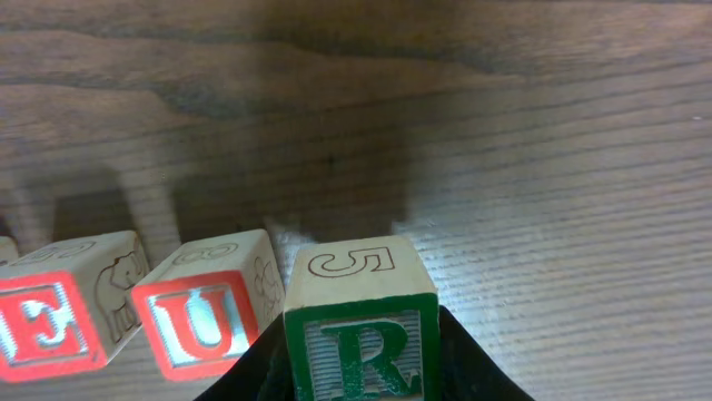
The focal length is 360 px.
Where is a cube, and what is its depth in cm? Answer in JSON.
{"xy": [362, 330], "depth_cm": 7.3}
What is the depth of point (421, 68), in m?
0.108
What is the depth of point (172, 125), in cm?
11.0
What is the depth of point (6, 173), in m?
0.113
